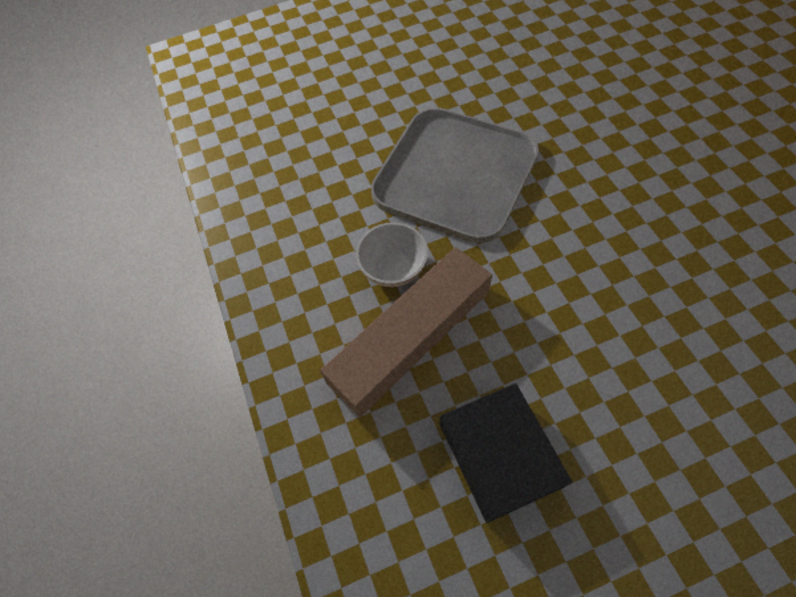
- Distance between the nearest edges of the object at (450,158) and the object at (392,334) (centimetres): 4
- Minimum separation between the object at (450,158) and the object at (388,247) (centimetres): 3
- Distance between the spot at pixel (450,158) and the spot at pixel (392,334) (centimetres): 28
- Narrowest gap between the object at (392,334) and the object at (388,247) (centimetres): 1
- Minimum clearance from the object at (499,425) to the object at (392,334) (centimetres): 6
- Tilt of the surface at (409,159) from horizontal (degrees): 0
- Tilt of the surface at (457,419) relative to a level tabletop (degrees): 0
